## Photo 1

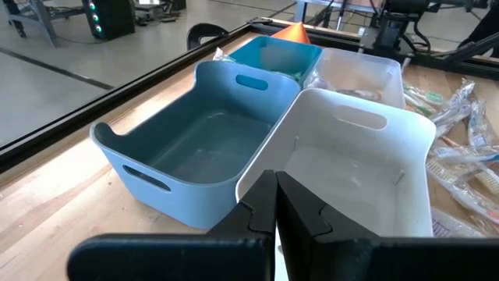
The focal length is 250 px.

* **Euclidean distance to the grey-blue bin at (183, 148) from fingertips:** 226 millimeters.
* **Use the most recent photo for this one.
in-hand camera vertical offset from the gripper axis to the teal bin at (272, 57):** Up 43 millimeters.
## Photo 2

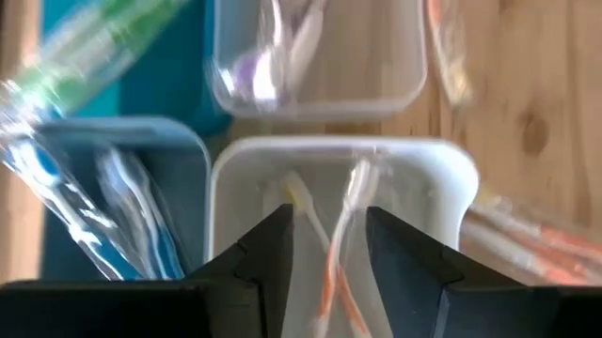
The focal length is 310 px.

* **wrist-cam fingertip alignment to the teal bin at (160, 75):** Left 124 millimeters, up 45 millimeters.
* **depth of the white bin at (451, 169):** 161 millimeters.
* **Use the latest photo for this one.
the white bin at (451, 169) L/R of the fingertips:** Right.
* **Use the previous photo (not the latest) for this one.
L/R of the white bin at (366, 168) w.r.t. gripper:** Right.
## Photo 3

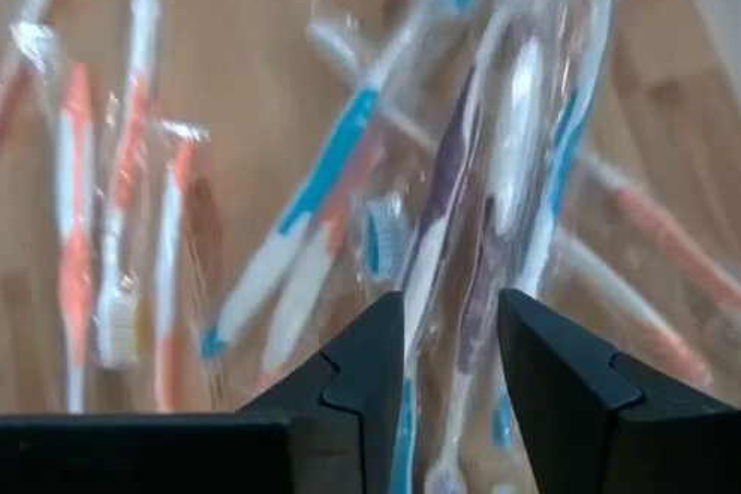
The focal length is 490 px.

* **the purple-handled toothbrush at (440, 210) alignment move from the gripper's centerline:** Left 1 millimeter, up 4 millimeters.
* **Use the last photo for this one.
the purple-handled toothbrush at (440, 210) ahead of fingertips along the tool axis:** 55 millimeters.
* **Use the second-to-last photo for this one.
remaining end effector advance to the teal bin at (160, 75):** 155 millimeters.
